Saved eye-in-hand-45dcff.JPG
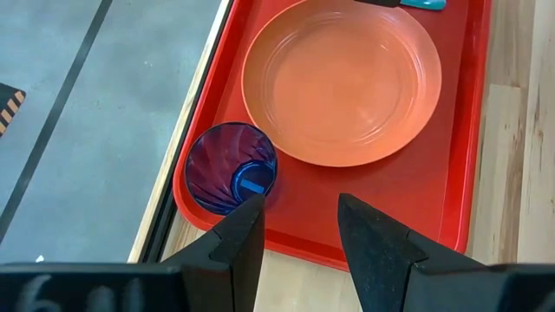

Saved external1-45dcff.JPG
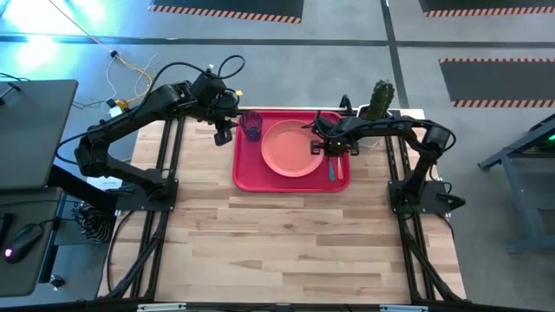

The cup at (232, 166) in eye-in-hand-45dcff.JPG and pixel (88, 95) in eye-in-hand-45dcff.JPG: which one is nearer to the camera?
cup at (232, 166) in eye-in-hand-45dcff.JPG
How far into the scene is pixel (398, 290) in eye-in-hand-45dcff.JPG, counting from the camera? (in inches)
2.5
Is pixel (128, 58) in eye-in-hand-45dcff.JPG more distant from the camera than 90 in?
no
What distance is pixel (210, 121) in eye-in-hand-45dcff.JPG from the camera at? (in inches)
15.7
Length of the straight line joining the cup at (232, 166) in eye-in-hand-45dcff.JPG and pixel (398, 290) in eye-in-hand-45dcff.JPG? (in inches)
11.9
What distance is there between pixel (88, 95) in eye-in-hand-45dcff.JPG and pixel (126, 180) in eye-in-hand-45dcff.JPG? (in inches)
22.6
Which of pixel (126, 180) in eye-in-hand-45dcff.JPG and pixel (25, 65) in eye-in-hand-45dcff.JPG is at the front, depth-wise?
pixel (126, 180) in eye-in-hand-45dcff.JPG
